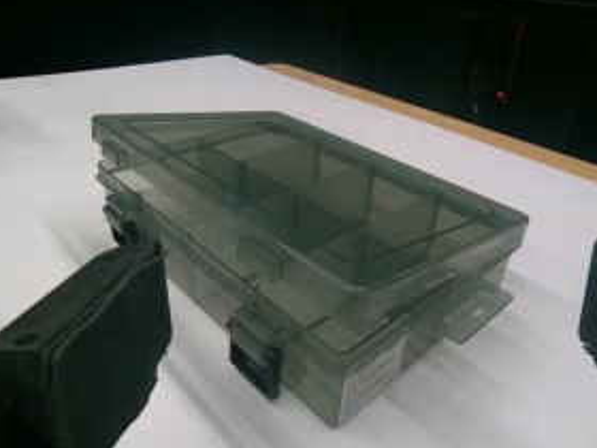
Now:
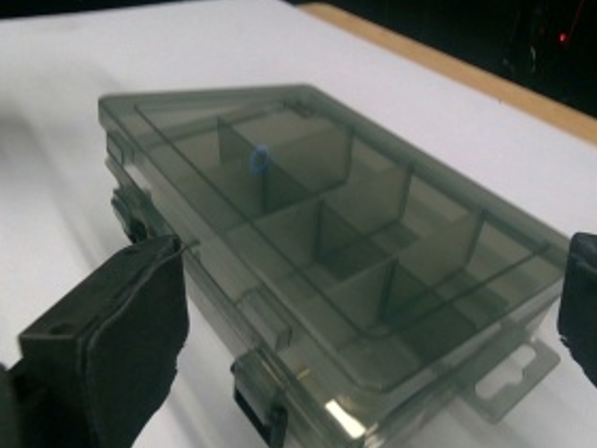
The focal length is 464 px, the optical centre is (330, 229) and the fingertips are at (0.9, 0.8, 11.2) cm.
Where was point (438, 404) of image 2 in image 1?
[412, 356]
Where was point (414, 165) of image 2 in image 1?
[374, 167]
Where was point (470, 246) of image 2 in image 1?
[431, 221]
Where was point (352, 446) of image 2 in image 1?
[345, 358]
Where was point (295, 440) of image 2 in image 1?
[289, 390]
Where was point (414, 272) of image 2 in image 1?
[383, 238]
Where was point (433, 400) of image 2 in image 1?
[409, 348]
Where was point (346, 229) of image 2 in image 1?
[321, 212]
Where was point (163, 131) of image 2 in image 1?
[151, 143]
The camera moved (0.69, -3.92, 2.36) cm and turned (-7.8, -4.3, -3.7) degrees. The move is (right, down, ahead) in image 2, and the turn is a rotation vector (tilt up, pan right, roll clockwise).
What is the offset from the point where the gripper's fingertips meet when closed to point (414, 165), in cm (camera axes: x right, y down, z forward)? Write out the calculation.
Match in image 1: (374, 167)
Lens distortion: small
With the camera's turn undone = (374, 167) rotated by (7.8, 4.3, 3.7) degrees = (417, 104)
Parallax in y = 104 - 165 = -61 px
Pixels from centre = 104 - 229 = -125 px
Depth = (focal length · move down - pixels from centre · move ahead) / parallax = (464 · (-3.92) - (-125) · 2.36) / (-61) = (-1818.88 - (-295)) / (-61) = -1523.88 / (-61) = 25.0 cm
Right of the camera = (x - centre x) · depth / focal length = (414 - 330) · 25.0 / 464 = 4.5 cm
Down from the camera = (y - centre y) · depth / focal length = (165 - 229) · 25.0 / 464 = -3.4 cm
Offset = (right, down, depth) - fingertips = (4.5, -3.4, 25.0) - (0.9, 0.8, 11.2) = (3.6, -4.2, 13.8) cm
Between the fingers? no
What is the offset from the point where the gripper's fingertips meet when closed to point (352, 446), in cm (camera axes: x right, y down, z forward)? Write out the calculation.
Match in image 1: (345, 358)
Lens distortion: small
With the camera's turn undone = (345, 358) rotated by (7.8, 4.3, 3.7) degrees = (373, 294)
Parallax in y = 294 - 446 = -152 px
Pixels from centre = 294 - 229 = 65 px
Depth = (focal length · move down - pixels from centre · move ahead) / parallax = (464 · (-3.92) - 65 · 2.36) / (-152) = (-1818.88 - 153.4) / (-152) = -1972.28 / (-152) = 13.0 cm
Right of the camera = (x - centre x) · depth / focal length = (352 - 330) · 13.0 / 464 = 0.6 cm
Down from the camera = (y - centre y) · depth / focal length = (446 - 229) · 13.0 / 464 = 6.1 cm
Offset = (right, down, depth) - fingertips = (0.6, 6.1, 13.0) - (0.9, 0.8, 11.2) = (-0.3, 5.3, 1.8) cm
Between the fingers? no
